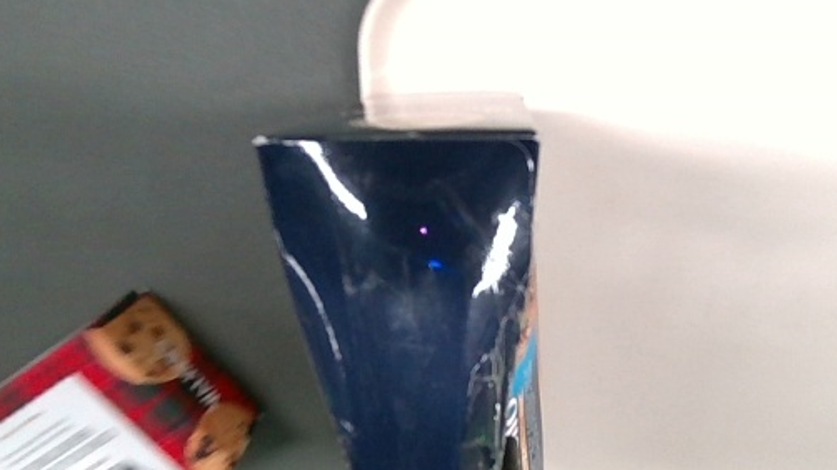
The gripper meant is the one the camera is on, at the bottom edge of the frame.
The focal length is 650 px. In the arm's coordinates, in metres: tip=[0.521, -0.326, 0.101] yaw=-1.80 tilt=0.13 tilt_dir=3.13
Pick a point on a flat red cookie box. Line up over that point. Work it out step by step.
Flat red cookie box: pixel (87, 449)
Spot straight below the gripper: (441, 462)
Gap right in the picture ≈ -0.132 m
Gap up in the picture ≈ -0.035 m, after correcting for the viewing angle (in raw pixels, the point is above the landing spot)
Picture right, in the arm's axes = (cos(yaw), sin(yaw)) = (cos(-1.80), sin(-1.80)) = (-0.227, -0.974)
Picture up, in the arm's axes = (-sin(yaw), cos(yaw)) = (0.974, -0.227)
Move = gap right · picture right + gap up · picture up = -0.132 · (-0.227, -0.974) + (-0.035) · (0.974, -0.227) = (-0.004, 0.137) m
Goal = tip + move = (0.521, -0.326) + (-0.004, 0.137) = (0.517, -0.189) m
Distance to move = √((-0.004)² + 0.137²) = 0.137 m
Lined up already (within 0.02 m)? 0.137 ≥ 0.02, so no
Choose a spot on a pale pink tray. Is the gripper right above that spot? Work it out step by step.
Pale pink tray: pixel (751, 230)
Spot straight below the gripper: (441, 462)
Gap right in the picture ≈ 0.119 m
Gap up in the picture ≈ 0.032 m
Picture right, in the arm's axes = (cos(yaw), sin(yaw)) = (cos(-1.80), sin(-1.80)) = (-0.227, -0.974)
Picture up, in the arm's axes = (-sin(yaw), cos(yaw)) = (0.974, -0.227)
Move = gap right · picture right + gap up · picture up = 0.119 · (-0.227, -0.974) + 0.032 · (0.974, -0.227) = (0.004, -0.123) m
Goal = tip + move = (0.521, -0.326) + (0.004, -0.123) = (0.525, -0.449) m
Distance to move = √(0.004² + (-0.123)²) = 0.123 m
Lined up (within 0.02 m)? 0.123 ≥ 0.02, so no
